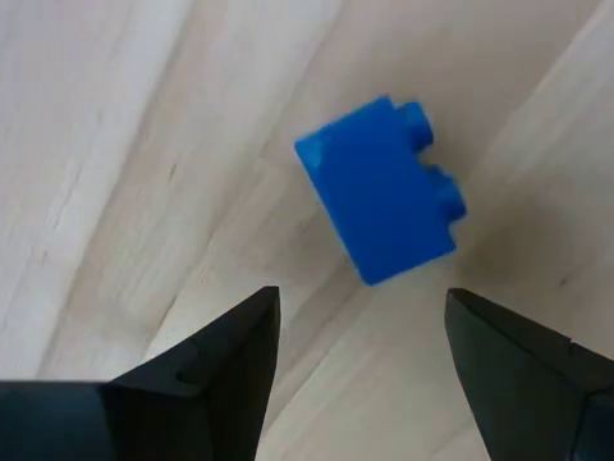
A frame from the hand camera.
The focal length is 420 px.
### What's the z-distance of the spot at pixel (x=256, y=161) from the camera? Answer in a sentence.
Along the camera's viewing axis, the spot at pixel (x=256, y=161) is 11.1 cm out.

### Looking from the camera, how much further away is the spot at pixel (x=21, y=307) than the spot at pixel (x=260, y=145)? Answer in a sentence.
From the viewpoint, the spot at pixel (x=21, y=307) is farther than the spot at pixel (x=260, y=145) by approximately 2.8 cm.

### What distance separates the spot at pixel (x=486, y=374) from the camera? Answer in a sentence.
From the viewpoint of this photo, the spot at pixel (x=486, y=374) is 8.1 cm away.

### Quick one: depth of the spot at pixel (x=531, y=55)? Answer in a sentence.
Judging by eye, the spot at pixel (x=531, y=55) is 9.4 cm from the camera.

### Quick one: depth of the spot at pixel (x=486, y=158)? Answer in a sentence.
Relative to the camera, the spot at pixel (x=486, y=158) sits at a depth of 10.1 cm.

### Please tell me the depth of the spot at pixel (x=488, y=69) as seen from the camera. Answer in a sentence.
The camera depth at the spot at pixel (x=488, y=69) is 9.6 cm.

